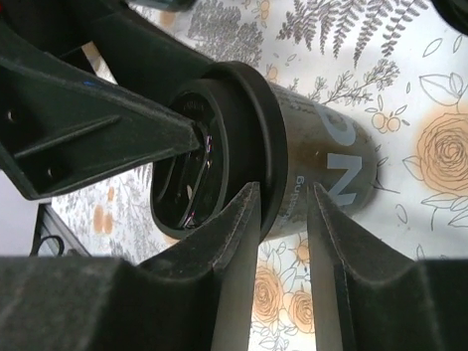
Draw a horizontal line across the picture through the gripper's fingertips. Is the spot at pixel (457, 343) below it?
yes
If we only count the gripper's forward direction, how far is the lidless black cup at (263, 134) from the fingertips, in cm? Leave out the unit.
1.9
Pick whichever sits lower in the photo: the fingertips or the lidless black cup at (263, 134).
the fingertips
